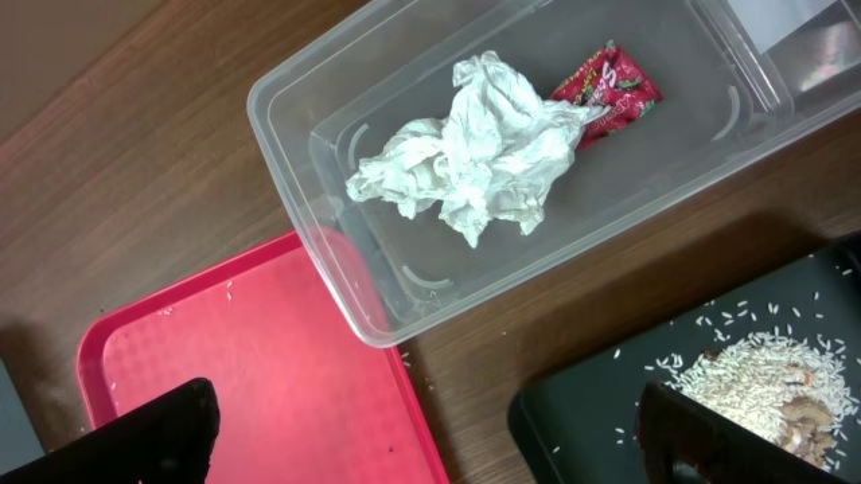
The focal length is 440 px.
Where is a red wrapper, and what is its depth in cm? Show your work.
Location: (608, 82)
Endpoints: (579, 68), (624, 125)
Span in pixels = sqrt((624 - 579)**2 + (125 - 68)**2) = 73 px
Real span ~ 5.2 cm
Depth = focal length * real span / span in pixels = 440 * 5.2 / 73 = 31.3 cm
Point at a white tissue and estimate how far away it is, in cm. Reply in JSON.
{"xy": [482, 159], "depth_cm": 30.5}
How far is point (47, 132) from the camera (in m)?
0.43
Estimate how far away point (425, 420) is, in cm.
34.8
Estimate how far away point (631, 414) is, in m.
0.32
